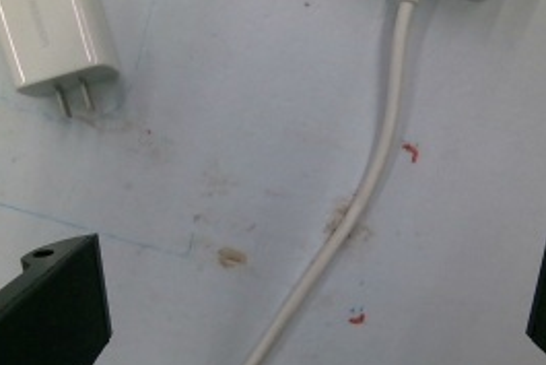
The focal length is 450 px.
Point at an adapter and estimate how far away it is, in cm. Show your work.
Pixel: (52, 44)
Opposite edges: (8, 63), (109, 34)
Span in pixels = sqrt((109 - 8)^2 + (63 - 34)^2) = 105 px
Real span: about 4.8 cm
Depth = focal length * real span / span in pixels = 450 * 4.8 / 105 = 20.6 cm
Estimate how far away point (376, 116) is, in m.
0.237
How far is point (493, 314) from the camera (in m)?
0.257
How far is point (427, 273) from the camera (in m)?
0.252
